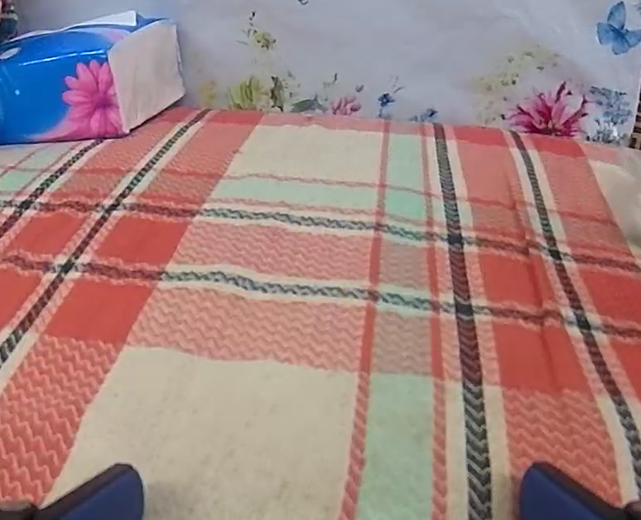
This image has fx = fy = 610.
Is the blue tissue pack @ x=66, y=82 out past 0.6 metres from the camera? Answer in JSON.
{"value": false}
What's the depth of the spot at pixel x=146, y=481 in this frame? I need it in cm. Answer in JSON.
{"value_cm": 14.5}
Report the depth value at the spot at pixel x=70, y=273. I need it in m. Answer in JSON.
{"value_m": 0.226}
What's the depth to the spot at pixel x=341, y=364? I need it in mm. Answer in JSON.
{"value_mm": 187}
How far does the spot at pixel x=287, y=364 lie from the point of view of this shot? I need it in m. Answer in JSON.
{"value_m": 0.186}
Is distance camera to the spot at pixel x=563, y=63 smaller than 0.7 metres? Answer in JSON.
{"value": true}
